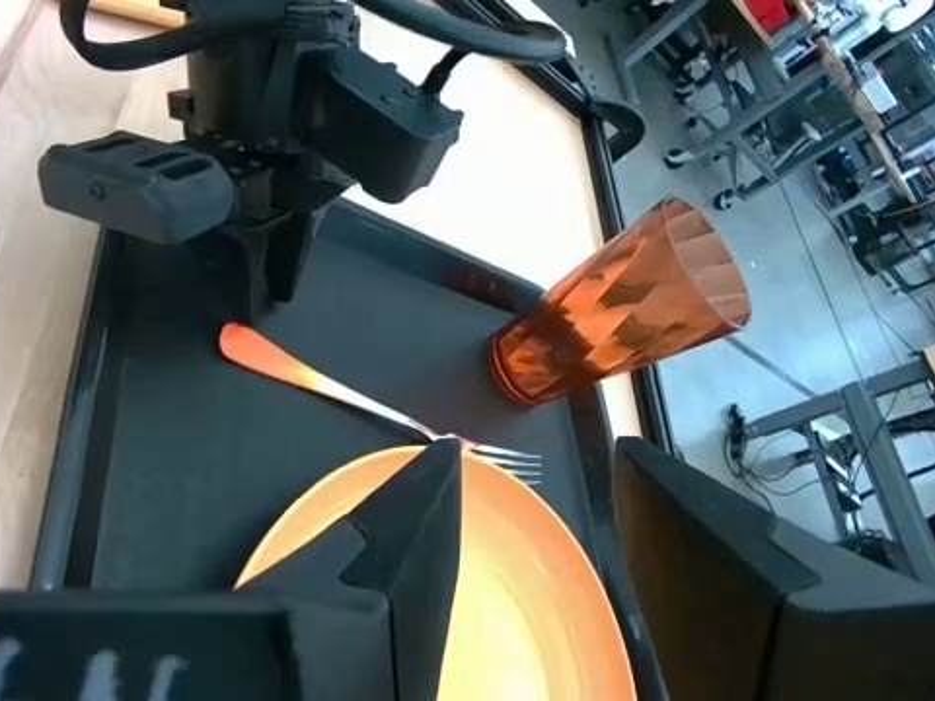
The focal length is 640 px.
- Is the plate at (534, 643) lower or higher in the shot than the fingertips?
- Lower.
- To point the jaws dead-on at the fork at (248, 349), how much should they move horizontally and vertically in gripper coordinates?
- Left 125 mm and down 53 mm.
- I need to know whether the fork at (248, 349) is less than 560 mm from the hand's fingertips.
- Yes.
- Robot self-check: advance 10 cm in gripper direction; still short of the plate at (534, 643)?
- Yes.
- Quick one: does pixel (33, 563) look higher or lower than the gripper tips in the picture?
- Lower.
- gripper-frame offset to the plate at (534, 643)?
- Right 22 mm, down 225 mm and forward 184 mm.
